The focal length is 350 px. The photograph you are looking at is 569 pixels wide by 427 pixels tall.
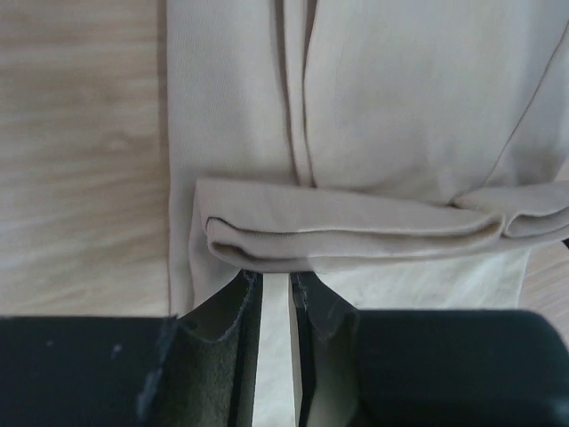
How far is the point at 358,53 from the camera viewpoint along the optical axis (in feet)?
0.468

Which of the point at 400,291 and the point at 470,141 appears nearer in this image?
the point at 470,141

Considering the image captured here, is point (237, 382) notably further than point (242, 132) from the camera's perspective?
No

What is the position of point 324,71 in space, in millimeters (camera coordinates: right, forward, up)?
(16, 139, 58)

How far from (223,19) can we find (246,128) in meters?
0.038

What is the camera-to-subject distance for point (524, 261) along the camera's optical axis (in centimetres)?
26.2

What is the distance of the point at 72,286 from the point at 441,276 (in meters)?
0.205

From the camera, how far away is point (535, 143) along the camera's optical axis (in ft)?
0.675

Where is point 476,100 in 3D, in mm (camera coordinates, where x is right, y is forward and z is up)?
(97, 176, 58)

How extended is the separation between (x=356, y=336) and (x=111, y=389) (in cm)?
2.4

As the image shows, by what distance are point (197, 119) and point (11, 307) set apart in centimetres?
9.9

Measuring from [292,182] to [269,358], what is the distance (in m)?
0.104

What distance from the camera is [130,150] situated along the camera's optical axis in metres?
0.124

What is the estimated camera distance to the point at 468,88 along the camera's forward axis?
17.2 cm

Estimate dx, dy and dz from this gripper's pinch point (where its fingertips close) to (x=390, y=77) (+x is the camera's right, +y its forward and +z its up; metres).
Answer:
(0.050, 0.004, 0.079)

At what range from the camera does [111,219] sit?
5.15 inches

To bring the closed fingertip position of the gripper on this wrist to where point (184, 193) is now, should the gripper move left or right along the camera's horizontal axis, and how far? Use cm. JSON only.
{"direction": "left", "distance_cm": 3.6}

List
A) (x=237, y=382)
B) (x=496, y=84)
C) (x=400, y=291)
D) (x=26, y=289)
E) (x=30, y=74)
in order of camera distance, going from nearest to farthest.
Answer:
(x=237, y=382) < (x=30, y=74) < (x=26, y=289) < (x=496, y=84) < (x=400, y=291)

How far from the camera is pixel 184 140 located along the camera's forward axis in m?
0.129

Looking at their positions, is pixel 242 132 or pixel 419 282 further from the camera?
pixel 419 282

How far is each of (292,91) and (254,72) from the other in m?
0.017

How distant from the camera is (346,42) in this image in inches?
5.44

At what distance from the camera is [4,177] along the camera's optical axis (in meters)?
0.111

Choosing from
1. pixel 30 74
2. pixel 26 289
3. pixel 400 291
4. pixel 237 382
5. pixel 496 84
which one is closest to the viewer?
pixel 237 382

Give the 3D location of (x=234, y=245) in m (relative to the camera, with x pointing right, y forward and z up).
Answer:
(-0.020, 0.137, -0.012)

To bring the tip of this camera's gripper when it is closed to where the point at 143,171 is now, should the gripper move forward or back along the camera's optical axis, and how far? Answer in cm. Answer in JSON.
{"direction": "back", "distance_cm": 2.1}

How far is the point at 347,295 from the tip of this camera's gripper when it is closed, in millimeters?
64
